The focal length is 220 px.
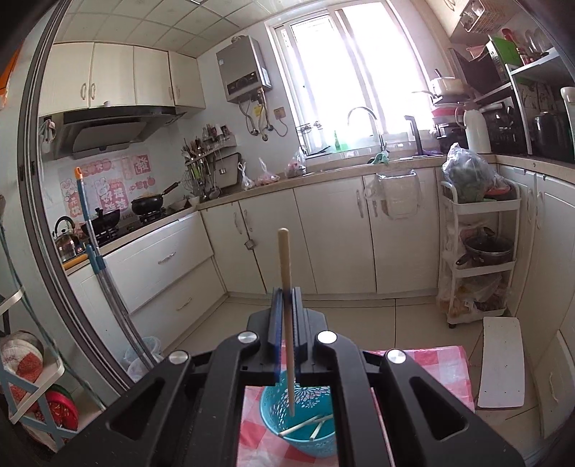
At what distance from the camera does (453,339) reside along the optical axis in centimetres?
76.4

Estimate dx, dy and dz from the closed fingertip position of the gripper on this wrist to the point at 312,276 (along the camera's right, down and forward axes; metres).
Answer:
(0.153, 0.183, 1.226)

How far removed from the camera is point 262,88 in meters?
1.412

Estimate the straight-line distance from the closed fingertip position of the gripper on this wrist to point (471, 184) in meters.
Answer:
0.902

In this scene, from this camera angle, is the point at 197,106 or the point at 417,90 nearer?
the point at 417,90

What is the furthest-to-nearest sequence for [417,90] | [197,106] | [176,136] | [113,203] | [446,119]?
[176,136], [197,106], [113,203], [417,90], [446,119]

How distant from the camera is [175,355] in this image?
0.064 meters

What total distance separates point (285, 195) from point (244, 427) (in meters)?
1.094

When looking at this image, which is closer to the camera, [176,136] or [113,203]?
[113,203]

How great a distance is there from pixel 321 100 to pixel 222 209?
1135 millimetres

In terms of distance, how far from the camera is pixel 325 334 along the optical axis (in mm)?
81

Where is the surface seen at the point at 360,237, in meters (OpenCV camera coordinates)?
(0.390, -0.020, 1.143)

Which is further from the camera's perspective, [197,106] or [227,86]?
[197,106]

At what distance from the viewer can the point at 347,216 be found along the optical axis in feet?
3.705

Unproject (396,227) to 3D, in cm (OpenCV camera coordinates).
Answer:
(56.6, -7.0, 104.6)

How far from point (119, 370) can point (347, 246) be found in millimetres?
1158

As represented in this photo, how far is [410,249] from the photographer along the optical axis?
105.6 cm

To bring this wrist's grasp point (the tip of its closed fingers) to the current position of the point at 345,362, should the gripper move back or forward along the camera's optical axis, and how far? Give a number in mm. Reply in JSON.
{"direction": "back", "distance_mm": 65}

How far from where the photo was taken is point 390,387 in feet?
0.170

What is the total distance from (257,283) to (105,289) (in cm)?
113.7

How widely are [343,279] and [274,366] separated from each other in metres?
1.277

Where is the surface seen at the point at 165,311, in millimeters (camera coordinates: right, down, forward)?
(-735, 425, 1138)

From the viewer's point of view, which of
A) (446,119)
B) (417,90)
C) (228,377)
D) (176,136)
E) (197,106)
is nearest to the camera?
(228,377)

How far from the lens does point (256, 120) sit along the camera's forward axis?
163.1cm

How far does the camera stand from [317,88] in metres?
1.438

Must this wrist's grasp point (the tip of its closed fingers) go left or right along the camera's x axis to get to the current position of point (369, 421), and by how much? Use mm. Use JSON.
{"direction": "right", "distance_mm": 20}

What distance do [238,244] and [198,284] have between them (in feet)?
1.332
